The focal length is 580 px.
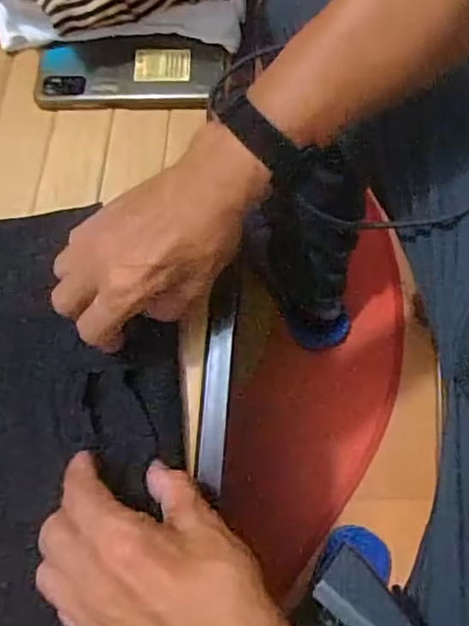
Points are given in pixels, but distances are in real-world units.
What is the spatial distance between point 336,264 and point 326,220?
0.254 feet

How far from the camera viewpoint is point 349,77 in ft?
1.030

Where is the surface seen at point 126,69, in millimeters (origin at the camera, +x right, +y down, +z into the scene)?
(-96, -218, 507)

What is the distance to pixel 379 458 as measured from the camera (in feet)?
2.592

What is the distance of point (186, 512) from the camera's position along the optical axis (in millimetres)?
365

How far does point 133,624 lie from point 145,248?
0.630ft

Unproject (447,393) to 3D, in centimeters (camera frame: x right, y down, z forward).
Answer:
(15.0, 5.5, 40.4)

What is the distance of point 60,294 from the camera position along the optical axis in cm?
39.2

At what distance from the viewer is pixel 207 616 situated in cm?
31.9

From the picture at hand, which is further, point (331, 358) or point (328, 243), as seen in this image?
point (331, 358)

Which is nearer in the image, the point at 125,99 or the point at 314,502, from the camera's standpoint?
the point at 125,99

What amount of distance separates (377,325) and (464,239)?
0.406 metres

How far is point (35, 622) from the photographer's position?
412 mm

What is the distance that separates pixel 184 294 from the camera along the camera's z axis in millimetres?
386

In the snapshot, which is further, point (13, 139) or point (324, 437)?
point (324, 437)

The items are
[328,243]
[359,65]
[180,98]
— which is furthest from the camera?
[328,243]

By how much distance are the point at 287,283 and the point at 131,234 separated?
1.274 feet

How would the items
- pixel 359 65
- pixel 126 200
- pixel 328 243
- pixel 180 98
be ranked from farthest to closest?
pixel 328 243, pixel 180 98, pixel 126 200, pixel 359 65

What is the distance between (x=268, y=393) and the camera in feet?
2.610

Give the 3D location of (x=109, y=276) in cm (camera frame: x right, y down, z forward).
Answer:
(-7.2, -2.4, 35.9)

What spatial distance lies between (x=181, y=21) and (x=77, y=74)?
103mm

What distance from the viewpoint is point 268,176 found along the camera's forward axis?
33.6 centimetres

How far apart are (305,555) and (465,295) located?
0.451m
